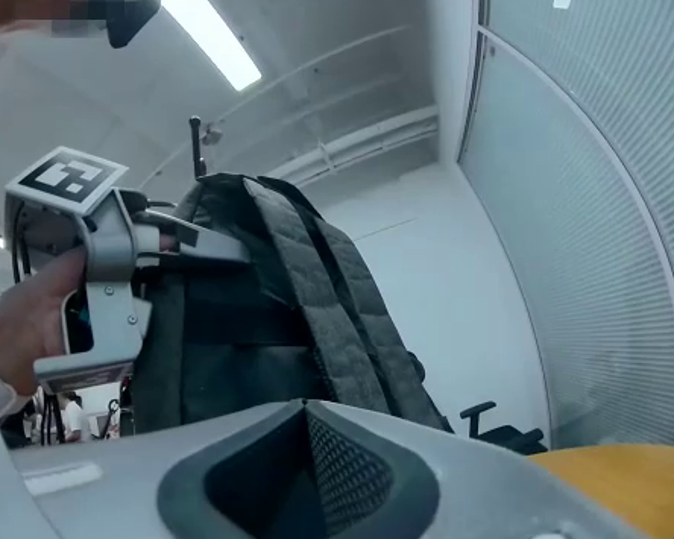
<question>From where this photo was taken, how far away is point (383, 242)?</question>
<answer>Maybe 6.6 feet.</answer>
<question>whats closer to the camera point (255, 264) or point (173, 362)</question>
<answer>Point (173, 362) is nearer the lens.</answer>
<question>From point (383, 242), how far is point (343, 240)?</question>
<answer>About 5.6 feet.</answer>
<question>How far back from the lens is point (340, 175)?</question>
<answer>It's roughly 7.7 feet from the lens.</answer>
